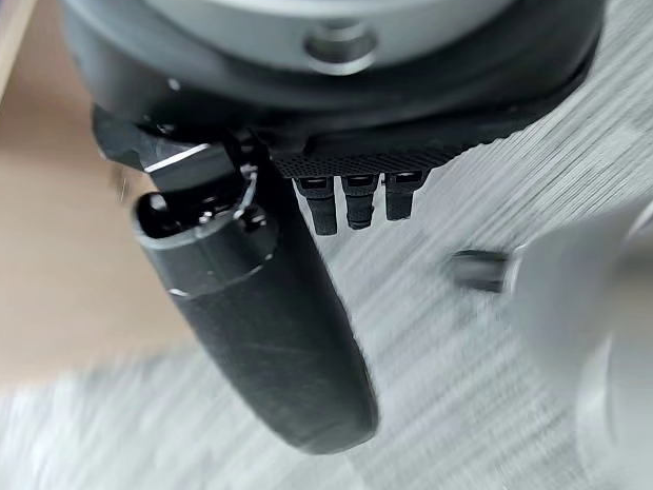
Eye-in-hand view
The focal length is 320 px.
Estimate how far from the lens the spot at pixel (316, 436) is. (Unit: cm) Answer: Somewhere near 7.7 cm.
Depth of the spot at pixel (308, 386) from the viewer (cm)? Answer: Estimated at 7.0 cm.
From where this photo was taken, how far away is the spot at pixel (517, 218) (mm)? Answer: 524 mm.
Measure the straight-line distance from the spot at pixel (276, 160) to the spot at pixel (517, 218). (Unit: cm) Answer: It comes to 55.9 cm.
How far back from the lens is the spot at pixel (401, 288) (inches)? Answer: Depth: 23.7 in.
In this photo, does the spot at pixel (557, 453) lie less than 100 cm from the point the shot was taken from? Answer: Yep
